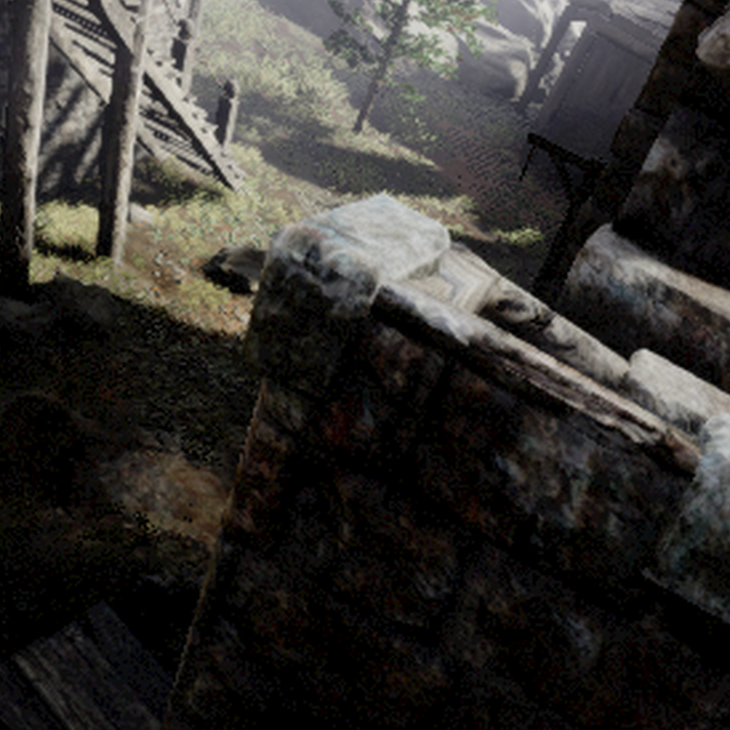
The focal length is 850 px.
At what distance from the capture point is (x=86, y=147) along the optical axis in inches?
741

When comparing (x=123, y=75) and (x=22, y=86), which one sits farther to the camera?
(x=123, y=75)

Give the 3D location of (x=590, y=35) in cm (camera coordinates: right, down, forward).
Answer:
(774, -1075, 3001)

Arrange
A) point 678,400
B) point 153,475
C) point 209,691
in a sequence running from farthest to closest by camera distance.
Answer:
point 153,475, point 678,400, point 209,691

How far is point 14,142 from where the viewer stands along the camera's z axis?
1362 cm

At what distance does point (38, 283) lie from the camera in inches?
593

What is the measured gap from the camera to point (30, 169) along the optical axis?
45.6 feet

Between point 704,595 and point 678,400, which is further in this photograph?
point 678,400

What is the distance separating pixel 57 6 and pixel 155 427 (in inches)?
287

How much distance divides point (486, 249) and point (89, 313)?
12.2 metres

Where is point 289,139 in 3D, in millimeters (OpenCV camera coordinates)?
(-1863, -5907, 25234)

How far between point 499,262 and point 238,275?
853 cm

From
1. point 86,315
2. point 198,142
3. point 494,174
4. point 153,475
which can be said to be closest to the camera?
point 153,475

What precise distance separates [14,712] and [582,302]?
24.6 feet

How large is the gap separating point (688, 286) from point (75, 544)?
30.2ft

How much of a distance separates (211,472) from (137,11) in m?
7.28

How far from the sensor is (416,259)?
1.81m

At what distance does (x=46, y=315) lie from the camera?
1445 cm

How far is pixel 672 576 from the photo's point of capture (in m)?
1.54

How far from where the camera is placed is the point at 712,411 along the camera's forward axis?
251cm

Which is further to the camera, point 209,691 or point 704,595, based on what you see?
point 209,691

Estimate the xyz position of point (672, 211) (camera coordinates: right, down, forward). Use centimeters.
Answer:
(122, -58, 335)

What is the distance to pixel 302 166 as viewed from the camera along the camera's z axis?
24020 mm
